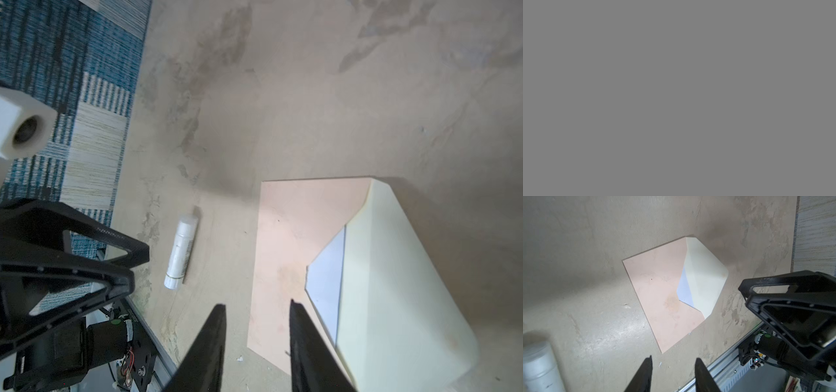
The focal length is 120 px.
[request] in the picture how much farther away the spot at (802, 375) is than the letter at (684, 291)
Report lengths in centimetres. Leave out the unit.
[reply] 7.2
[request] Please tell me the depth of the spot at (613, 300) as seen from the camera. Report lengths in centimetres. Leave out the unit.
[reply] 16.4
[request] please estimate depth for the spot at (584, 278)
Report lengths in centimetres. Leave out the unit.
[reply] 14.3
